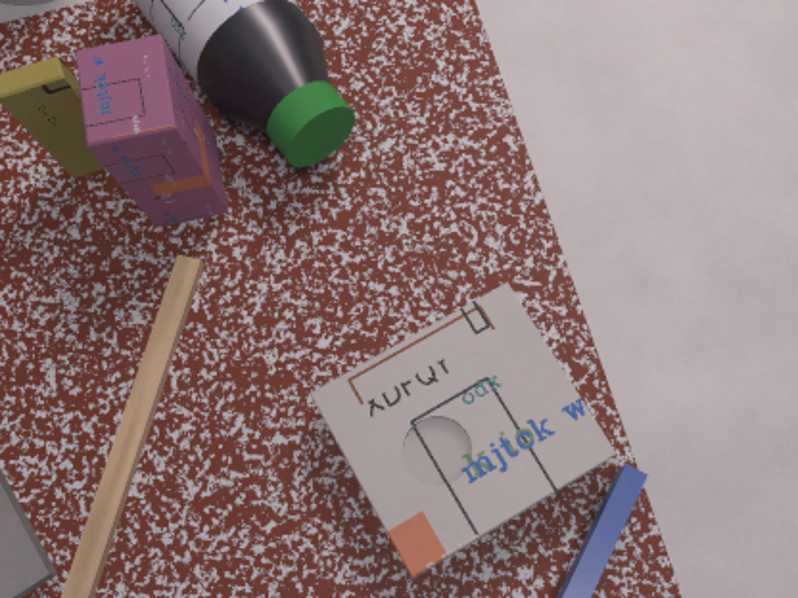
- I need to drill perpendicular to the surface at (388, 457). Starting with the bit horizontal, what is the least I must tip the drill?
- 90°
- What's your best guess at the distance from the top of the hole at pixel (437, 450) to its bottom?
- 0.3 centimeters
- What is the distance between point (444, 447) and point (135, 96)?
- 15.0 centimeters
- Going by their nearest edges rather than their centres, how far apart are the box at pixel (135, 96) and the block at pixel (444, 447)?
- 8.4 centimeters
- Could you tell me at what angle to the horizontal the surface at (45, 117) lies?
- 90°
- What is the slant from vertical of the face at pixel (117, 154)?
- 0°
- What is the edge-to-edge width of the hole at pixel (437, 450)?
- 2.3 centimeters
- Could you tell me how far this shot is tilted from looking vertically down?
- 18°
